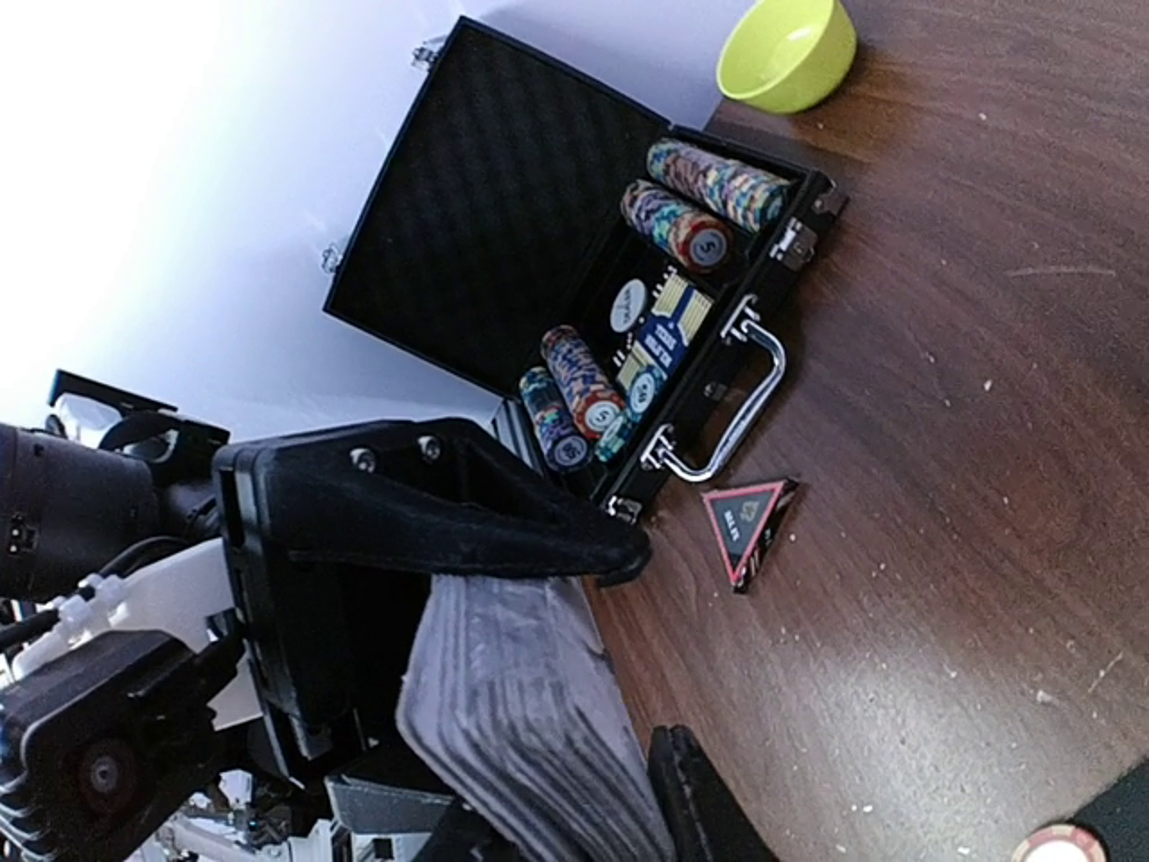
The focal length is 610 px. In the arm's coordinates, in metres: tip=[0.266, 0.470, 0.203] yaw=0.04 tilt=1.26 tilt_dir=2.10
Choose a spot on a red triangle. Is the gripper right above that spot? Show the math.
Red triangle: at (772, 489)
Spot straight below the gripper: (995, 715)
Offset right in the image ≈ -0.085 m
Offset up in the image ≈ 0.138 m
Image right, in the arm's axes = (cos(yaw), sin(yaw)) = (cos(0.04), sin(0.04)) = (0.999, 0.040)
Image up, in the arm's axes = (-sin(yaw), cos(yaw)) = (-0.040, 0.999)
Move = offset right * image right + offset up * image up = -0.085 * (0.999, 0.040) + 0.138 * (-0.040, 0.999) = (-0.090, 0.134) m
New position = tip + move = (0.266, 0.470) + (-0.090, 0.134) = (0.176, 0.604) m
Distance to move = sqrt((-0.090)^2 + 0.134^2) = 0.161 m
Lined up (within 0.02 m)? 0.161 >= 0.02, so no
